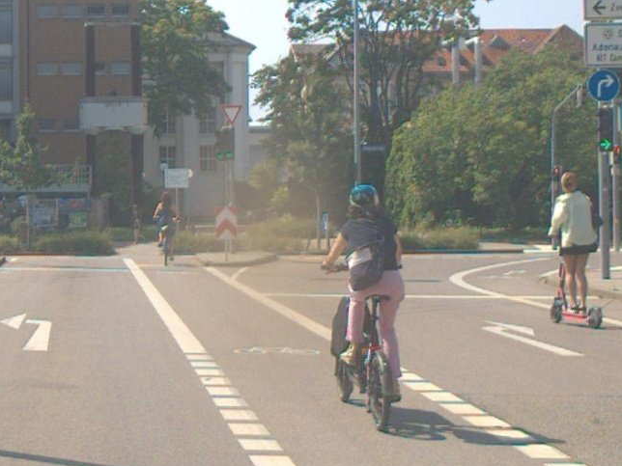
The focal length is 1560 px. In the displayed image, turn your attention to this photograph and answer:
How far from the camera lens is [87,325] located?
61.7ft

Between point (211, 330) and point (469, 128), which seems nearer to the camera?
point (211, 330)

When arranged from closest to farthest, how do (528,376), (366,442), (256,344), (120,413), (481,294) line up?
(366,442)
(120,413)
(528,376)
(256,344)
(481,294)

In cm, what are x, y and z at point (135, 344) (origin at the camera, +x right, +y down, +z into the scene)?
(-185, 114, 1646)

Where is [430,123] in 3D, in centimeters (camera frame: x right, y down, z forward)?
(529, -469, 7136)

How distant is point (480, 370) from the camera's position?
14933 mm

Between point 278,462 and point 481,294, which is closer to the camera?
point 278,462

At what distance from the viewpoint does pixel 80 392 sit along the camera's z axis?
12.4m

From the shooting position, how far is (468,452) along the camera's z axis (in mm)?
10050

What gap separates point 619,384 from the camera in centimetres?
1407

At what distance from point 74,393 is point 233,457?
9.43 feet

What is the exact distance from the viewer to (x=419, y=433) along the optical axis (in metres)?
10.7

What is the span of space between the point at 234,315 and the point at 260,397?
8.60 metres

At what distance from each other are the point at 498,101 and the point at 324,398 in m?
58.0

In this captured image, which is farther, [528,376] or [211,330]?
[211,330]

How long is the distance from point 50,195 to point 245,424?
65255 mm

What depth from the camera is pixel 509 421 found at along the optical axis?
11616 mm

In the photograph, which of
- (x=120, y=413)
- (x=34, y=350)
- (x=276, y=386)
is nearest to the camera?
(x=120, y=413)

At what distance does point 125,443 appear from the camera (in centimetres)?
981

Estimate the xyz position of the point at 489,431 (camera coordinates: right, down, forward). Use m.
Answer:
(1.21, 1.30, 11.01)

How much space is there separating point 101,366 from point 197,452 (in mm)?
4769

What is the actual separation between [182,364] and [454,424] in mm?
4080

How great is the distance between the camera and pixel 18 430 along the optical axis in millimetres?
10270
